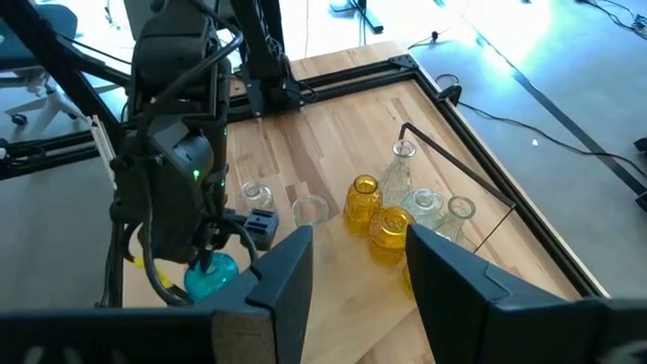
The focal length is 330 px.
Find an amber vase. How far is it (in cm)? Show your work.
Location: (362, 196)
Opposite edges: (346, 200), (377, 210)
Size in the image = √((377 - 346)² + (210 - 200)²) = 33 px
Physical size ≈ 5.1 cm
Depth = focal length × physical size / size in the image = 330 × 5.1 / 33 = 51.0 cm
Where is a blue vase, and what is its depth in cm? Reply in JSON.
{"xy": [203, 282], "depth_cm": 41.7}
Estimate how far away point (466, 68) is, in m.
2.29
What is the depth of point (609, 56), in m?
2.34
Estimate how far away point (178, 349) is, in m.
0.04
